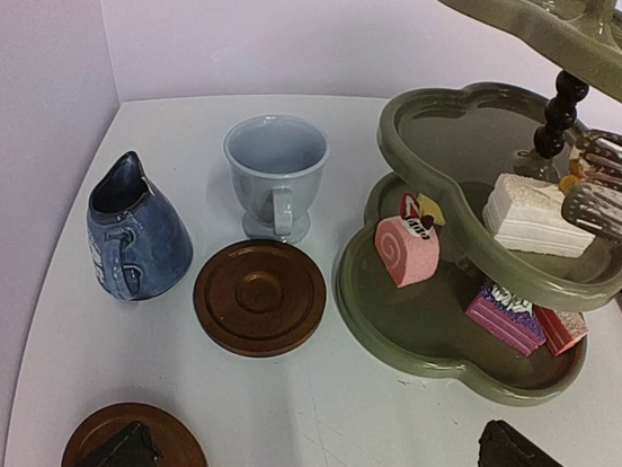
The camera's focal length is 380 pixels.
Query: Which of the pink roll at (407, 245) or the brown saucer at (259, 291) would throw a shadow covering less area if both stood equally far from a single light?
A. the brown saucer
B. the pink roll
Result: B
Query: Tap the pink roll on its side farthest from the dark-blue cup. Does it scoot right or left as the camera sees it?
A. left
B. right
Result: A
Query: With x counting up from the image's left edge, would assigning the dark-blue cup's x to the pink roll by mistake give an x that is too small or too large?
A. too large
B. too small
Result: B
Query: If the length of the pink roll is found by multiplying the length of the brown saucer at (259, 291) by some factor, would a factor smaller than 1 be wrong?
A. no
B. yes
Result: A
